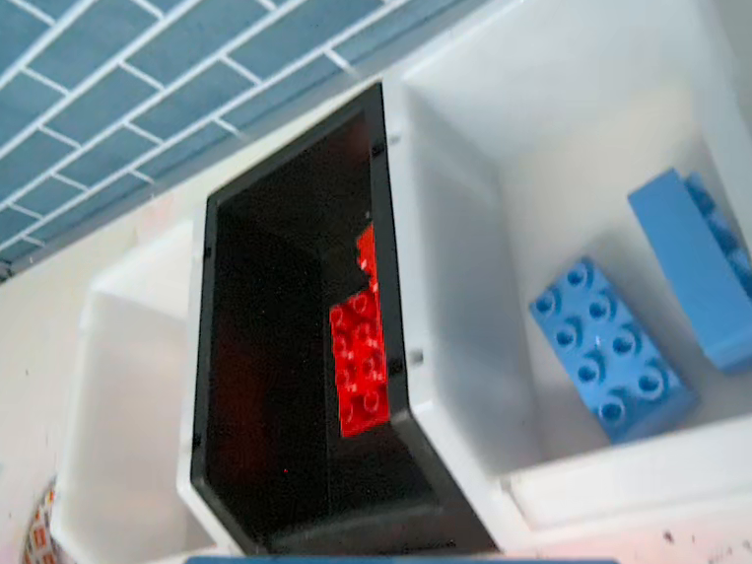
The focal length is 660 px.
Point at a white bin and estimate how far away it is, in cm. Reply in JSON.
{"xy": [570, 94], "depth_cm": 29.4}
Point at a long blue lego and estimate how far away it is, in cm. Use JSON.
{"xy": [688, 233], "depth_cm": 22.8}
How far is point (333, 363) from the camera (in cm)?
36.5
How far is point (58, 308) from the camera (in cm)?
62.1
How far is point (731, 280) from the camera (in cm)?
21.6
